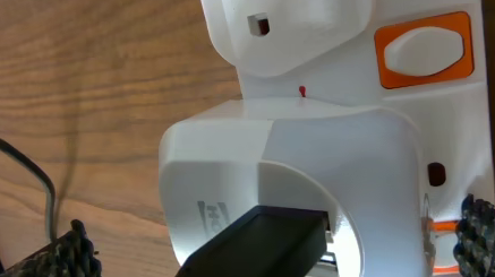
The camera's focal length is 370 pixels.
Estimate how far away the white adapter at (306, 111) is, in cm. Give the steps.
True size ≈ 7.2 cm
Opposite edges: (205, 111), (487, 111)
Apparent size = 487 - 205 = 282 px
Depth = focal length × true size / apparent size = 370 × 7.2 / 282 = 9.4 cm
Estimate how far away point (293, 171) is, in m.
0.073
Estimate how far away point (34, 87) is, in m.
0.214
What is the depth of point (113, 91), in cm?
18.0
